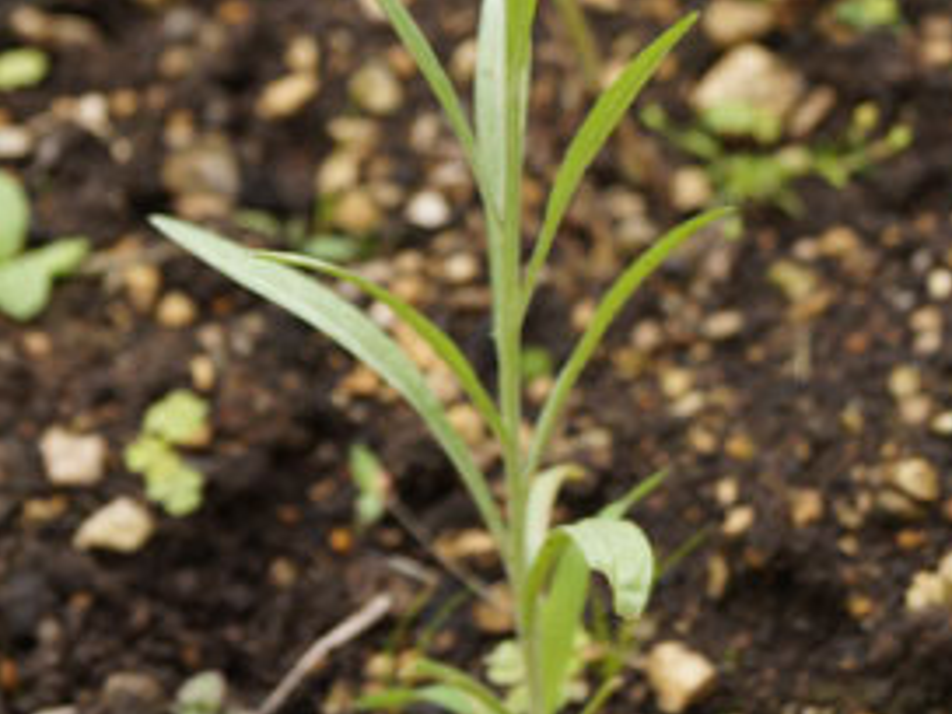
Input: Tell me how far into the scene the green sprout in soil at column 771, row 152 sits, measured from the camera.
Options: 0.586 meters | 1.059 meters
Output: 0.586 meters
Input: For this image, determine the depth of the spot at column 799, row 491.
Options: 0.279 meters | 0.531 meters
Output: 0.531 meters
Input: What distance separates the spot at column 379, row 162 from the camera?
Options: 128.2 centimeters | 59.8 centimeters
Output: 59.8 centimeters
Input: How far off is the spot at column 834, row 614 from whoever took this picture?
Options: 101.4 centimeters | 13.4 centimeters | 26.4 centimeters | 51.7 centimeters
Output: 51.7 centimeters
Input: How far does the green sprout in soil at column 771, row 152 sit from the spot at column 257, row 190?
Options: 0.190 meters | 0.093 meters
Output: 0.093 meters
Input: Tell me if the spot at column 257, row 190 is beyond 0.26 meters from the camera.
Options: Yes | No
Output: Yes
